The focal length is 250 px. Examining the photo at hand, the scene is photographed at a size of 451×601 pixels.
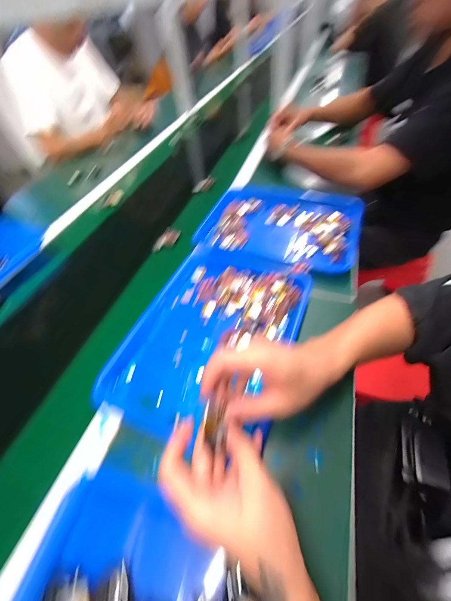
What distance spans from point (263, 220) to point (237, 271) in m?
0.18

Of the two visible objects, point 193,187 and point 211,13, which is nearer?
point 193,187

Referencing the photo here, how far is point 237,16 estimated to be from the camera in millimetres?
1556

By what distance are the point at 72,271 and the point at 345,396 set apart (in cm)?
94.1

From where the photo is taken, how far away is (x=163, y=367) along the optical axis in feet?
1.28

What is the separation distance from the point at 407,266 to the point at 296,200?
1.826 feet

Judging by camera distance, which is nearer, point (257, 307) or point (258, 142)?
point (257, 307)

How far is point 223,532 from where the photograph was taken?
186 mm

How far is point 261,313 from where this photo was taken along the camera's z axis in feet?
1.39

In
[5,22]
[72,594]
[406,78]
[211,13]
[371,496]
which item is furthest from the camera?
[211,13]

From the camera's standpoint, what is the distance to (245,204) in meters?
0.62

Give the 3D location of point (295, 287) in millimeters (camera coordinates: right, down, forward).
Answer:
(126, -24, 453)

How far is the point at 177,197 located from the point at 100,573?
143.3 cm

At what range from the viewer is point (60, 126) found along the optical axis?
1.03 m

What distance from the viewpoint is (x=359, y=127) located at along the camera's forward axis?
2.801 feet

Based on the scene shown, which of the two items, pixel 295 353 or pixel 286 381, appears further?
pixel 295 353

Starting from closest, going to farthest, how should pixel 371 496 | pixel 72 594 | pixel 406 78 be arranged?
pixel 72 594 → pixel 371 496 → pixel 406 78

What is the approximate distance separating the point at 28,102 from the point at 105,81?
0.33 m

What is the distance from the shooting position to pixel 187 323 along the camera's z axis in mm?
442

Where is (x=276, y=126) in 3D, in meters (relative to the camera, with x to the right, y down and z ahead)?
(0.163, -0.552, 0.792)

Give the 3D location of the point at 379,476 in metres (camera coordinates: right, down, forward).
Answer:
(0.221, 0.252, 0.358)

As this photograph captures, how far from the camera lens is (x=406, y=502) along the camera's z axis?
0.33m

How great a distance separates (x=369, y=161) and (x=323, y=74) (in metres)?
1.44
